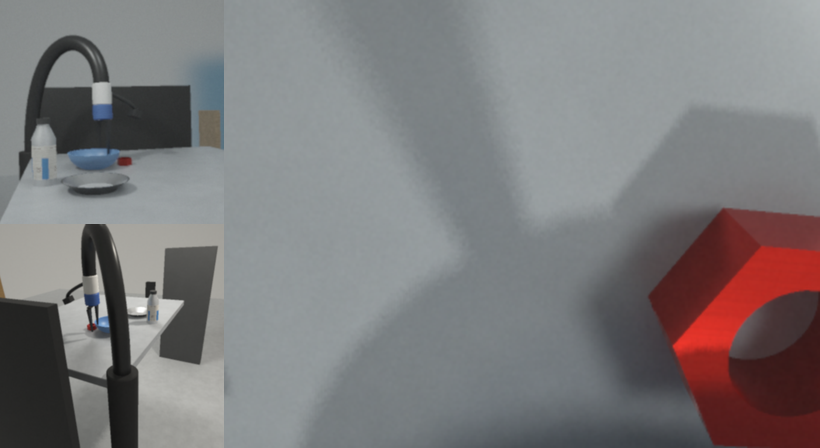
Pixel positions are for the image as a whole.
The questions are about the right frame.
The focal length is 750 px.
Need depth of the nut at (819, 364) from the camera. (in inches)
Close to 5.6in.
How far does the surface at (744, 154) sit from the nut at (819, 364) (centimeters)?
4.2cm or so.
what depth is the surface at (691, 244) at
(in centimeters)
Depth: 14.3cm.
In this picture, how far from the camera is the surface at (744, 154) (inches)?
Looks like 5.4in.
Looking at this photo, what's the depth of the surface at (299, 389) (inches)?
The camera is 5.9in from the surface at (299, 389).
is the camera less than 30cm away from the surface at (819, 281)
Yes
